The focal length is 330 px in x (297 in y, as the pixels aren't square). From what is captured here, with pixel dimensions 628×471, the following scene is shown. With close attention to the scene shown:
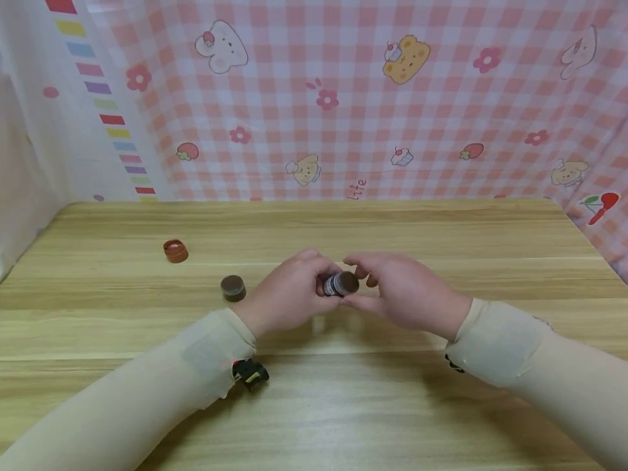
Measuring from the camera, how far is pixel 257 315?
0.357m

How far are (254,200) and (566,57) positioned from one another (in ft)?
1.851

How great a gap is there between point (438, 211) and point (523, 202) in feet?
0.599

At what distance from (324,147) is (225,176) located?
201 mm

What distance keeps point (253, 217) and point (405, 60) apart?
39.2 centimetres

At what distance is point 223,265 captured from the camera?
560 mm

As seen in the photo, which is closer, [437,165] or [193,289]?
[193,289]

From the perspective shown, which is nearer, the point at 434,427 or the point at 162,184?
the point at 434,427

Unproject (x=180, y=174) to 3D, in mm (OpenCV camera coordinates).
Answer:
(-253, -129, 632)

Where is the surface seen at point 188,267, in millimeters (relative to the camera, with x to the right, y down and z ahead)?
(-210, 59, 555)

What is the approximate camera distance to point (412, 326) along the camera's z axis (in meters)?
0.339

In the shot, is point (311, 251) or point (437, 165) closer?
point (311, 251)

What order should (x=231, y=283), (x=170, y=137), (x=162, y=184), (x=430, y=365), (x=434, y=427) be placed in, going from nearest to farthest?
(x=434, y=427) → (x=430, y=365) → (x=231, y=283) → (x=170, y=137) → (x=162, y=184)

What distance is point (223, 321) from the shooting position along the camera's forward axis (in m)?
0.344

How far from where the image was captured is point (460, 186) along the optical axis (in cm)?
65.2

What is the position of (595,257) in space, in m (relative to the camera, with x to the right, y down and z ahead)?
(0.488, 0.043, 0.548)

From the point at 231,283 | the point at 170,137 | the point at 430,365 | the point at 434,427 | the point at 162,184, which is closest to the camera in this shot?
the point at 434,427

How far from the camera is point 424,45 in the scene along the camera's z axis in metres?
0.447

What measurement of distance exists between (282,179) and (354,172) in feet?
0.460

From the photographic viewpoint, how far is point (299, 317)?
368 mm

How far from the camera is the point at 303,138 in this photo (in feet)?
1.853

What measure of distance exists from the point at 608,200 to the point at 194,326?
69.5 centimetres

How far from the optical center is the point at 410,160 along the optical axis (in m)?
0.601
